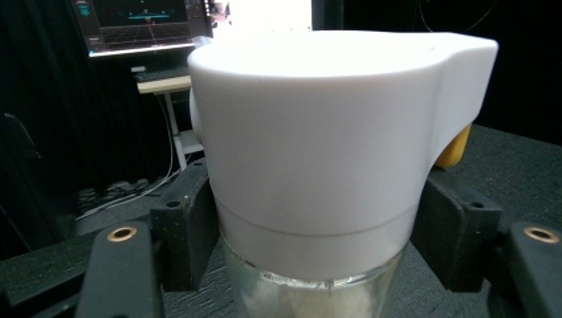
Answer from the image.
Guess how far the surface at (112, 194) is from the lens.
Around 72.0 in

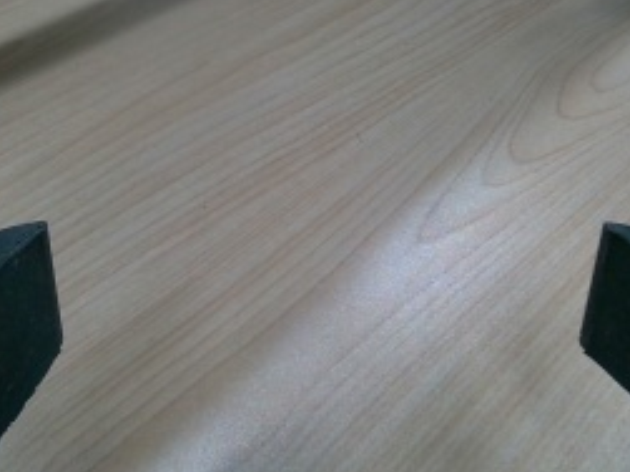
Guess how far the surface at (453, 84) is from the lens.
Around 8.1 in

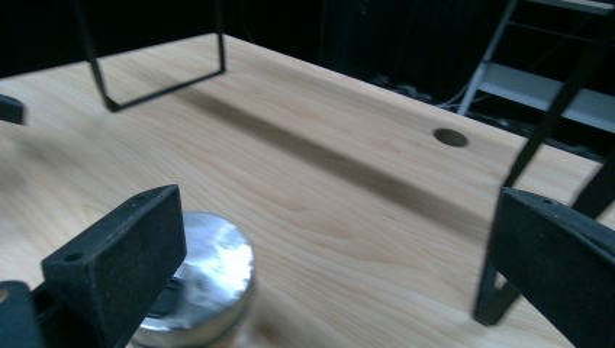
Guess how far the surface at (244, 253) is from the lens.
Around 5.0 in

